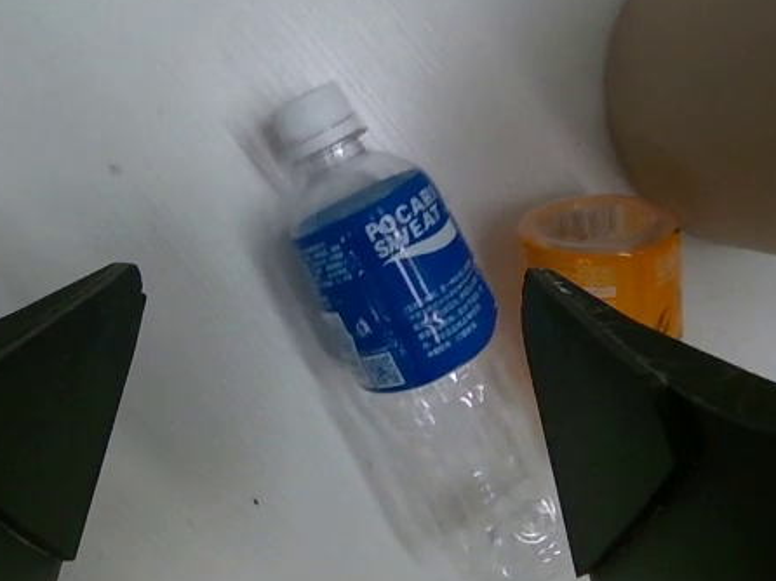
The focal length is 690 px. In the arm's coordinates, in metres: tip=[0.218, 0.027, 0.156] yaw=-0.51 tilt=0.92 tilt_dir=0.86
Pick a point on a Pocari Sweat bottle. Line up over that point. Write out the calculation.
Pocari Sweat bottle: pixel (409, 310)
Going straight down, the gripper lands at: (252, 248)
Error right in the image ≈ 0.049 m
Error up in the image ≈ -0.020 m
Image right, in the arm's axes = (cos(yaw), sin(yaw)) = (cos(-0.51), sin(-0.51)) = (0.873, -0.488)
Image up, in the arm's axes = (-sin(yaw), cos(yaw)) = (0.488, 0.873)
Move = error right · image right + error up · image up = 0.049 · (0.873, -0.488) + (-0.020) · (0.488, 0.873) = (0.033, -0.041) m
Target = tip + move = (0.218, 0.027) + (0.033, -0.041) = (0.251, -0.014) m
Length of the move = √(0.033² + (-0.041)²) = 0.053 m
Lined up before moving (within 0.02 m)? 0.053 ≥ 0.02, so no
